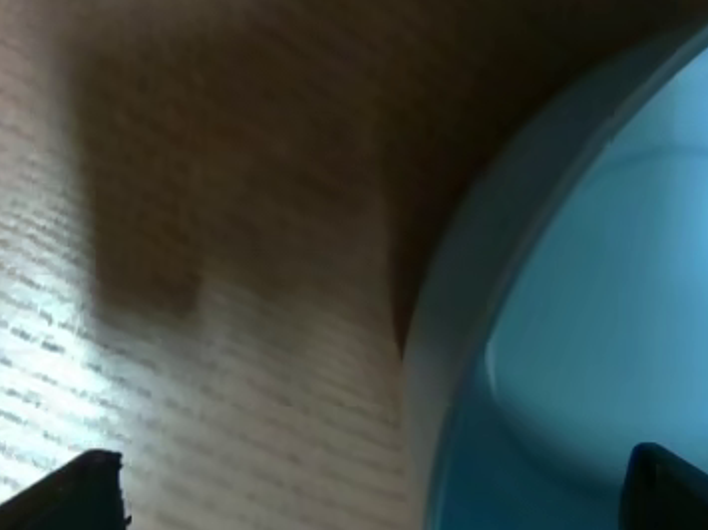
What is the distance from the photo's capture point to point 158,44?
0.12 metres

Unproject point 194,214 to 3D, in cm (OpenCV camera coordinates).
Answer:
(-3.2, -1.0, 13.2)

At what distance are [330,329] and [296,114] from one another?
0.05 meters

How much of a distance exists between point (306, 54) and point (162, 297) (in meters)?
0.06

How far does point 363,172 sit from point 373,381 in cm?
4.9

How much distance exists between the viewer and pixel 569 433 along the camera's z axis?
167 millimetres

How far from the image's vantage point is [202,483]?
148mm

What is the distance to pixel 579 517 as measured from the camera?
162 millimetres

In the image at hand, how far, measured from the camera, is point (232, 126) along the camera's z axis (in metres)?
0.13

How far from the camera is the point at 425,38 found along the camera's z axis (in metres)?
0.13

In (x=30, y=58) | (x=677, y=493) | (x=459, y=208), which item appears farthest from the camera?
(x=459, y=208)

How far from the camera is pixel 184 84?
12.5 centimetres

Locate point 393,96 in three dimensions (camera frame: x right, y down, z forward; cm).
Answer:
(0.8, -3.5, 13.5)

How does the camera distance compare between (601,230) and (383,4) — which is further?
(601,230)

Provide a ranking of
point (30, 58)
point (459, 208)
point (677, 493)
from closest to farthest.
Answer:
1. point (677, 493)
2. point (30, 58)
3. point (459, 208)

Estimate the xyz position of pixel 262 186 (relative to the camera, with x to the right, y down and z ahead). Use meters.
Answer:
(-0.019, -0.016, 0.134)

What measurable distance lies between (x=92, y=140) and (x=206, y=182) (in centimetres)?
2.3

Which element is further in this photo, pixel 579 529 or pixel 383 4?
pixel 579 529

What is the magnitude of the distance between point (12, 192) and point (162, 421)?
5.7cm

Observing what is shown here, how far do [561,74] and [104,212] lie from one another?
10.1 cm

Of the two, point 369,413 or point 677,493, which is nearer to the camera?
point 677,493

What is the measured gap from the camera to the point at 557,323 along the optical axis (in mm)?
158

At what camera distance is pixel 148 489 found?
0.15 meters
